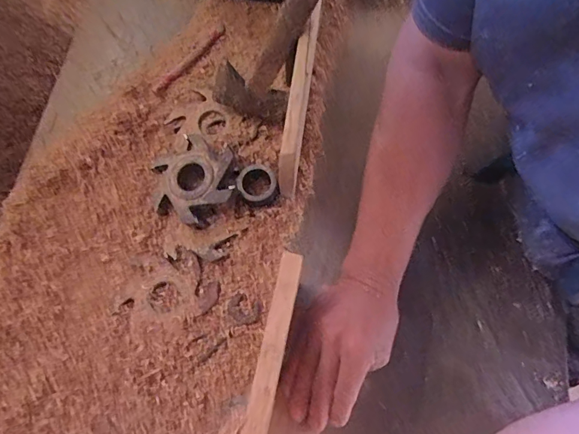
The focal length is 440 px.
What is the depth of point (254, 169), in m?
0.515
